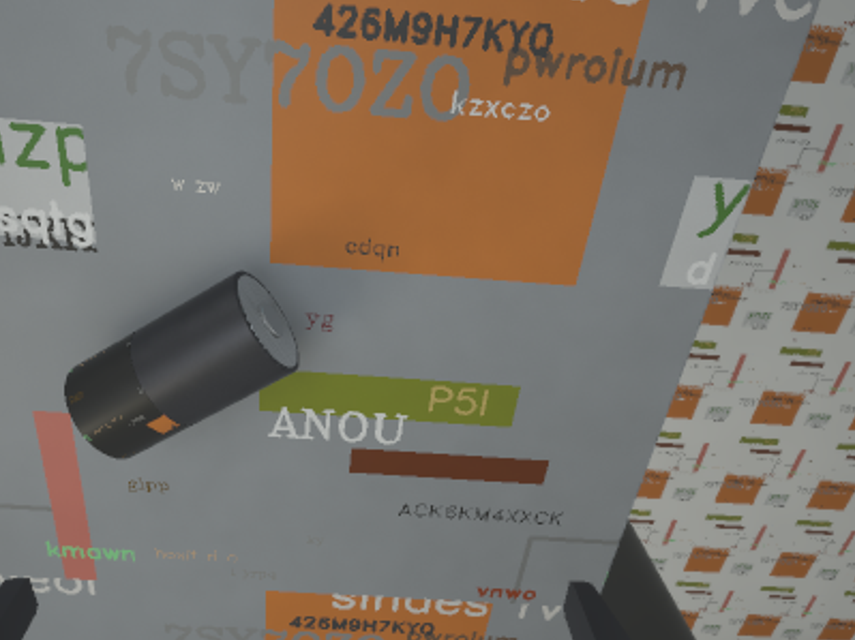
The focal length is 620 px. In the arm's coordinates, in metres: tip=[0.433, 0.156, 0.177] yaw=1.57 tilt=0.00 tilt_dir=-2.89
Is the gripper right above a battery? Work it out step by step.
Battery: pixel (181, 367)
Spot straight below the gripper: (323, 367)
Gap right in the image ≈ -0.036 m
Gap up in the image ≈ 0.017 m
Image right, in the arm's axes = (cos(yaw), sin(yaw)) = (cos(1.57), sin(1.57)) = (0.001, 1.000)
Image up, in the arm's axes = (-sin(yaw), cos(yaw)) = (-1.000, 0.001)
Move = gap right × image right + gap up × image up = -0.036 × (0.001, 1.000) + 0.017 × (-1.000, 0.001) = (-0.017, -0.036) m
New position = tip + move = (0.433, 0.156) + (-0.017, -0.036) = (0.416, 0.120) m
Distance to move = √((-0.017)² + (-0.036)²) = 0.040 m
Lined up (within 0.02 m)? 0.040 ≥ 0.02, so no
